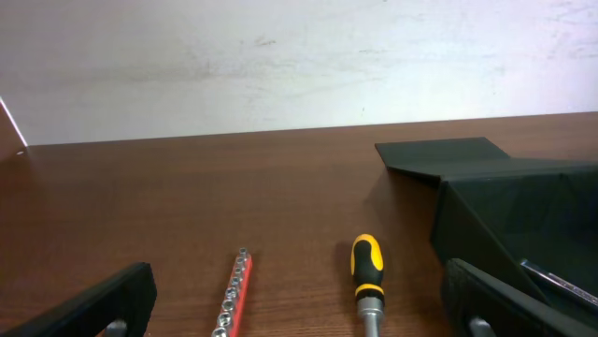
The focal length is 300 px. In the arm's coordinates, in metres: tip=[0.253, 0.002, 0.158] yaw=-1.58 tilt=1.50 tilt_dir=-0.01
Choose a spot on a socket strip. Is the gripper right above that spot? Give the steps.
Socket strip: pixel (235, 294)
Spot straight below the gripper: below the image
Error right in the image: about -0.063 m
Error up in the image: about 0.109 m
Image right, in the arm's axes = (cos(yaw), sin(yaw)) = (cos(-1.58), sin(-1.58)) = (-0.009, -1.000)
Image up, in the arm's axes = (-sin(yaw), cos(yaw)) = (1.000, -0.009)
Move = error right * image right + error up * image up = -0.063 * (-0.009, -1.000) + 0.109 * (1.000, -0.009) = (0.110, 0.062) m
Goal = tip + move = (0.253, 0.002) + (0.110, 0.062) = (0.363, 0.064) m
Distance to move = sqrt(0.110^2 + 0.062^2) = 0.126 m
Lined up (within 0.02 m)? 0.126 >= 0.02, so no
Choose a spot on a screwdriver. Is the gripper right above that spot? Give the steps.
Screwdriver: pixel (366, 254)
Spot straight below the gripper: below the image
Error right in the image: about 0.058 m
Error up in the image: about 0.144 m
Image right, in the arm's axes = (cos(yaw), sin(yaw)) = (cos(-1.58), sin(-1.58)) = (-0.009, -1.000)
Image up, in the arm's axes = (-sin(yaw), cos(yaw)) = (1.000, -0.009)
Move = error right * image right + error up * image up = 0.058 * (-0.009, -1.000) + 0.144 * (1.000, -0.009) = (0.143, -0.059) m
Goal = tip + move = (0.253, 0.002) + (0.143, -0.059) = (0.396, -0.057) m
Distance to move = sqrt(0.143^2 + (-0.059)^2) = 0.155 m
Lined up (within 0.02 m)? 0.155 >= 0.02, so no
